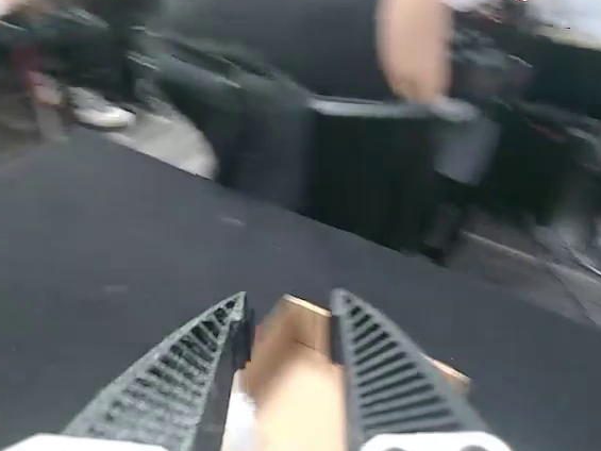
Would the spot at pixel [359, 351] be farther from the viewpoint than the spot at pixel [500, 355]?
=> No
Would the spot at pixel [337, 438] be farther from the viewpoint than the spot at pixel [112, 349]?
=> No
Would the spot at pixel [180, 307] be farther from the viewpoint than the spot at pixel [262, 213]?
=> No
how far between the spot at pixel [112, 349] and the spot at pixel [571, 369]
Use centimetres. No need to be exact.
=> 39
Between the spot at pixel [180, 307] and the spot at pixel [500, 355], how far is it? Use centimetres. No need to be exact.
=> 29
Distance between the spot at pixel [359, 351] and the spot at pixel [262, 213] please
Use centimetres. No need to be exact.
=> 45
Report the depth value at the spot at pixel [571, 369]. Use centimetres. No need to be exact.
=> 42
